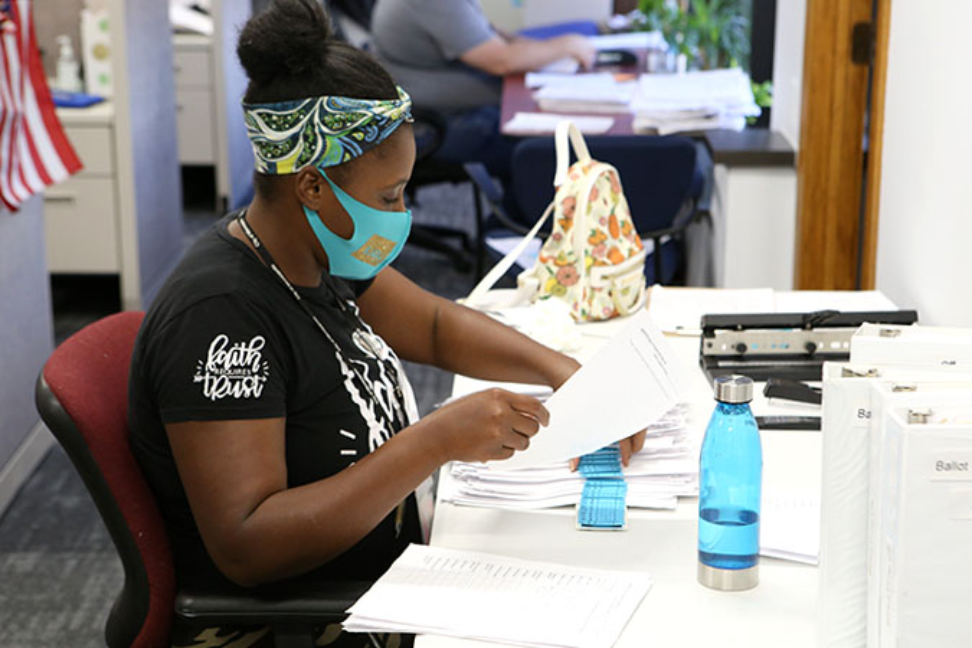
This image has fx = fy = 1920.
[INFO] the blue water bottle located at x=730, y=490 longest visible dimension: 0.2 meters
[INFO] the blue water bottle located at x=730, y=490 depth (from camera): 2.0 meters
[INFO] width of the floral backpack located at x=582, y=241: 0.2 meters
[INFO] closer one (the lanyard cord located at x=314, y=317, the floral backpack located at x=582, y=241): the lanyard cord
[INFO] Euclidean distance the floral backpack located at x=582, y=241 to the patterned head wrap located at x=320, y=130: 0.9 meters
